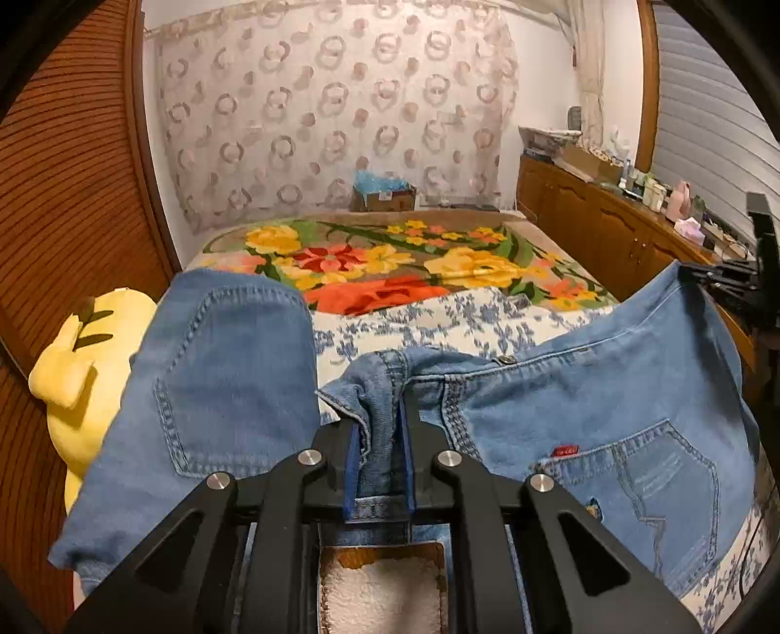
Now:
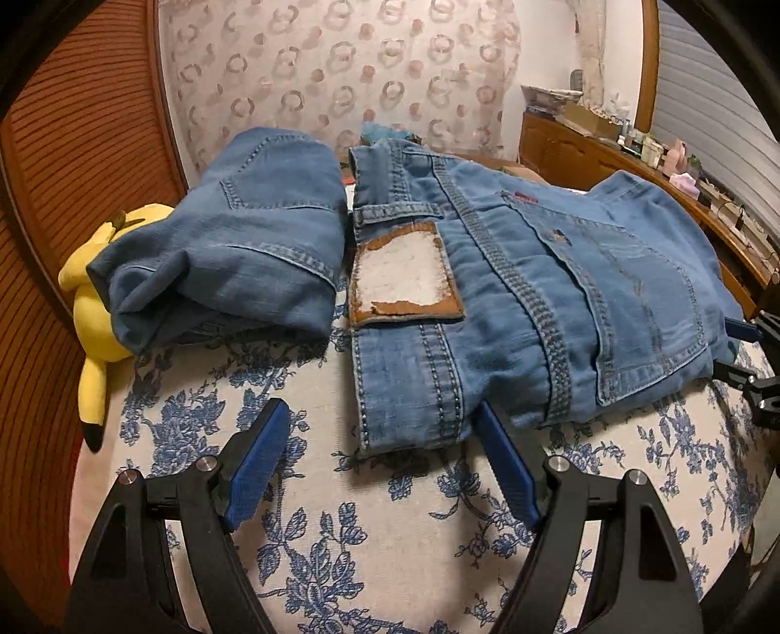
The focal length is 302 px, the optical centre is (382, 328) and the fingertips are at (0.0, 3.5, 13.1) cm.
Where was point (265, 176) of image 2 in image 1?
[209, 388]
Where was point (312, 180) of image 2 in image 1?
[268, 409]
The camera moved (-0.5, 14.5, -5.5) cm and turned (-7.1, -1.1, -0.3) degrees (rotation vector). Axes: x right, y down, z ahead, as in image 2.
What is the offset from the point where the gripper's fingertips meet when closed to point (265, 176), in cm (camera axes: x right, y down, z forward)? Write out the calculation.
In image 1: (209, 388)
Lens distortion: too large to triangulate
Depth by eye: about 23.2 cm
Right of the camera: about -10.5 cm
Down from the camera: about -13.6 cm
Offset = (right, down, depth) - fingertips = (-10.5, -13.6, 23.2) - (0.0, 3.5, 13.1) = (-10.5, -17.1, 10.1) cm
Between the fingers? no
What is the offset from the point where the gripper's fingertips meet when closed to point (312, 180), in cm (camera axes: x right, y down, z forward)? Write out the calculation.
In image 1: (268, 409)
Lens distortion: too large to triangulate
Depth by eye: about 23.3 cm
Right of the camera: about -6.1 cm
Down from the camera: about -12.7 cm
Offset = (right, down, depth) - fingertips = (-6.1, -12.7, 23.3) - (0.0, 3.5, 13.1) = (-6.1, -16.2, 10.2) cm
Between the fingers? no
